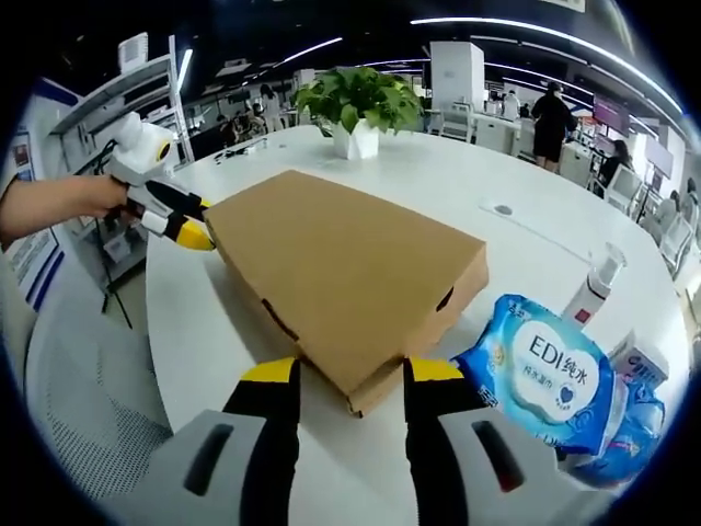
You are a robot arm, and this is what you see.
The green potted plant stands twenty-six centimetres high.
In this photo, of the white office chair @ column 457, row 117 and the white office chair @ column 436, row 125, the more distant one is the white office chair @ column 436, row 125.
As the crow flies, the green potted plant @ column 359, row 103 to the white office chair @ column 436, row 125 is three hundred seventeen centimetres.
